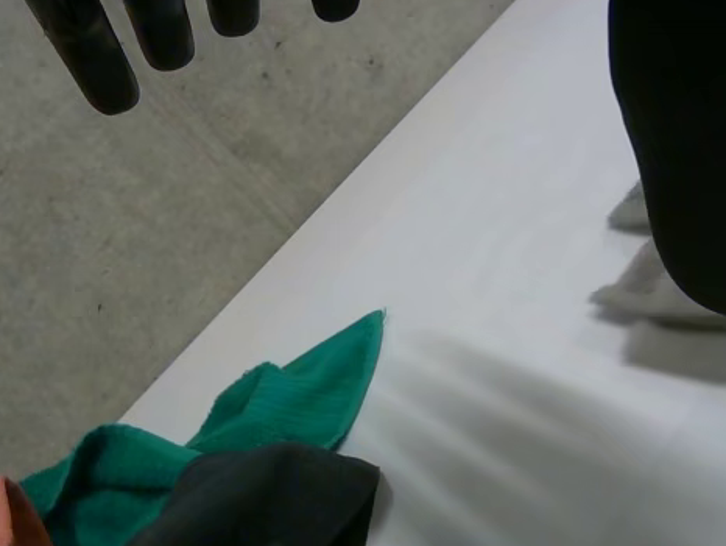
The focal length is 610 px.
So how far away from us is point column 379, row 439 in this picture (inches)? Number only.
13
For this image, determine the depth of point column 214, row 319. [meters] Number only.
0.70
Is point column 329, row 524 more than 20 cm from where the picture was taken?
yes
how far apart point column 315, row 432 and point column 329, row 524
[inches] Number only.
4
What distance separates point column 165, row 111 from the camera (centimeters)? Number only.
65
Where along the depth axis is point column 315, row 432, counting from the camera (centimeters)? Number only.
36
